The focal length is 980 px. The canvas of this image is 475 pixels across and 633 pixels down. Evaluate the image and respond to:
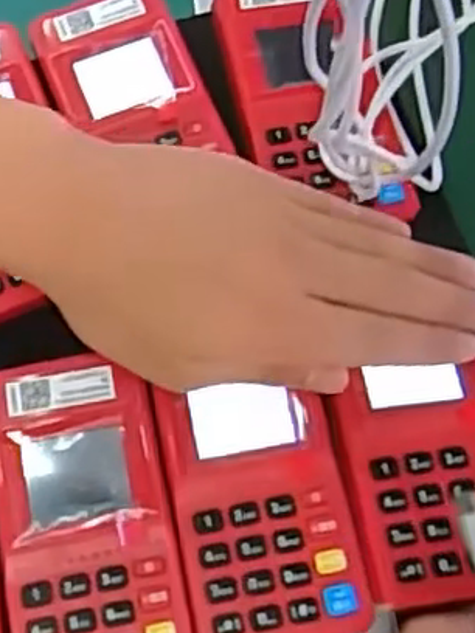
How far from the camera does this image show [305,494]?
0.360 meters

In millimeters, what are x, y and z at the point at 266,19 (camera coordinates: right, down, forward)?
(13, -126, 405)

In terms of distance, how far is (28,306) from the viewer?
37.7 cm

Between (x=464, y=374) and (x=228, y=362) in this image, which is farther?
(x=464, y=374)

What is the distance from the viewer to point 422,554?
0.352 metres

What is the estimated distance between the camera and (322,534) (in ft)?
1.174

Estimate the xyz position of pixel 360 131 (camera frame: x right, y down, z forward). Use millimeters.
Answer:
(41, -62, 326)

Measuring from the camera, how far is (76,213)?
306 mm

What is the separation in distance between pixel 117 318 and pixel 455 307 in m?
0.127

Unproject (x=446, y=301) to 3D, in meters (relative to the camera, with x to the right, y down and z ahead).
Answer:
(0.075, -0.006, 0.367)

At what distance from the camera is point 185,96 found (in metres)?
0.394

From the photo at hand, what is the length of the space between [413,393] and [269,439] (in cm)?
5.4

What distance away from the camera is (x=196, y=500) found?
14.10 inches

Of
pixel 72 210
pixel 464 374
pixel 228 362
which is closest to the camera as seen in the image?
pixel 72 210

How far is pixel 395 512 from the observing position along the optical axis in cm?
35.6

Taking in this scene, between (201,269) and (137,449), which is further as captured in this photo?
(137,449)

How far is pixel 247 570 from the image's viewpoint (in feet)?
1.165

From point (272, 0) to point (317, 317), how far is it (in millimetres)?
150

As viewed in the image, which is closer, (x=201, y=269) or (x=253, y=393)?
(x=201, y=269)

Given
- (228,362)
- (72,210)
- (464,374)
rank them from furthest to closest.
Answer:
(464,374) → (228,362) → (72,210)

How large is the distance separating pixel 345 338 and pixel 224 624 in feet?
0.339

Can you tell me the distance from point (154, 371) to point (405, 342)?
0.297 ft

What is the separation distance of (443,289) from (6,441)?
0.167m
